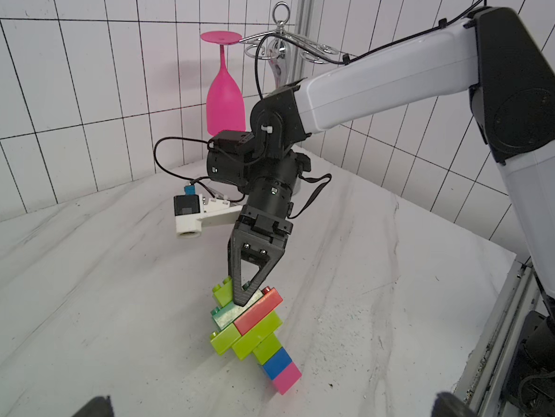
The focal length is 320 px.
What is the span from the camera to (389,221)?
706mm

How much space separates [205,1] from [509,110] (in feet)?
2.025

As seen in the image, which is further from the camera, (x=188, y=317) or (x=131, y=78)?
(x=131, y=78)

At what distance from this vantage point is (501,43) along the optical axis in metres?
0.285

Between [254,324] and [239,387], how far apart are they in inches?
2.97

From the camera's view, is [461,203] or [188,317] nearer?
[188,317]

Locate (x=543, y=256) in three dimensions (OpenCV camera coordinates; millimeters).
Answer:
(293, 50, 360)

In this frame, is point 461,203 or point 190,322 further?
point 461,203

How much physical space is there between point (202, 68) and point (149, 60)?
130 millimetres

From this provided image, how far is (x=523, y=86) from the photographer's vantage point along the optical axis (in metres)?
0.289

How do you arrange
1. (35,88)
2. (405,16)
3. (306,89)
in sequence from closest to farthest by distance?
(306,89) → (35,88) → (405,16)

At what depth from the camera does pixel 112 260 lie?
1.596ft

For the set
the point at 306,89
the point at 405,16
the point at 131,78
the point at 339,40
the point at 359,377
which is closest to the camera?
the point at 306,89

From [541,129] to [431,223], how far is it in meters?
0.459

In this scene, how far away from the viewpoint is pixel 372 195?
792 mm

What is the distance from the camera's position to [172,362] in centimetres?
37.3

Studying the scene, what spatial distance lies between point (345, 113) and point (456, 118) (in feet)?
1.600

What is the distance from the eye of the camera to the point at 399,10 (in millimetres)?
746

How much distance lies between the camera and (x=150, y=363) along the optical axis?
36.8 centimetres

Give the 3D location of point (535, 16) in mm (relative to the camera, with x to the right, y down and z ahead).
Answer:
(446, -312, 588)

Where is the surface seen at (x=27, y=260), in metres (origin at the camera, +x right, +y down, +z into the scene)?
(-0.376, 0.073, 0.458)

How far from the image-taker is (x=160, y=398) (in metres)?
0.338

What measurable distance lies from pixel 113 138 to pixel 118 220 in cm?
18.0
